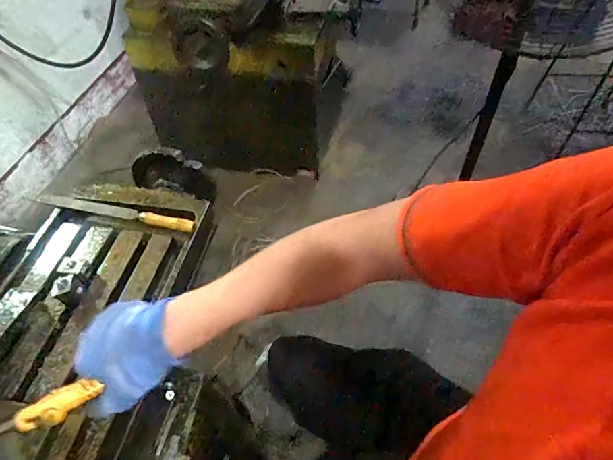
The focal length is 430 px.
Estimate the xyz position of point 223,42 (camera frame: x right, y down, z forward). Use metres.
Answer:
(-0.218, -0.484, 1.112)

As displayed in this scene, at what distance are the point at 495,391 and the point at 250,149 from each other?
57.46 inches

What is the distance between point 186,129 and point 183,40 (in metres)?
0.634

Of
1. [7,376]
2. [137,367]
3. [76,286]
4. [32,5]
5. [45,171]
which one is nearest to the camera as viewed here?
[137,367]

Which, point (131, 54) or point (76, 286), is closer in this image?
point (76, 286)

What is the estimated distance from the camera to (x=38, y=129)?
1.846 metres

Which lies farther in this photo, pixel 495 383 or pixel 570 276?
pixel 495 383

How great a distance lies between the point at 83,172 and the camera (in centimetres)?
159.8

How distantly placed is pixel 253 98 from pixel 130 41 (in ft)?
1.826

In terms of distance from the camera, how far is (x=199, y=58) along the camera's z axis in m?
1.193

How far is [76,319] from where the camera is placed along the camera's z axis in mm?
517

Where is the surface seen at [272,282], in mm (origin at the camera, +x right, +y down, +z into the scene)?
(-32, 48, 392)

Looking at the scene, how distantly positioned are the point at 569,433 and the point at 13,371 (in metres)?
0.546

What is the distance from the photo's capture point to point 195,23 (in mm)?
1065

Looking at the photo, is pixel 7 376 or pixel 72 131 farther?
pixel 72 131

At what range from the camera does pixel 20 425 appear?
0.382m

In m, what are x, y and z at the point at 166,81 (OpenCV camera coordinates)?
(-0.512, -0.541, 1.553)

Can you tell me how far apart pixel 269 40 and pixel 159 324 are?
0.991m

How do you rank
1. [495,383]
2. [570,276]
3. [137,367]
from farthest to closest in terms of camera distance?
[137,367] → [495,383] → [570,276]

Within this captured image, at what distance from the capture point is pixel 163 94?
161.5 centimetres

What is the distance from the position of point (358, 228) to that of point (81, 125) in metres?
2.108

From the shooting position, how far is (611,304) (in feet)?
0.708

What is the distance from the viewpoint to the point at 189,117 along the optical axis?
5.494ft
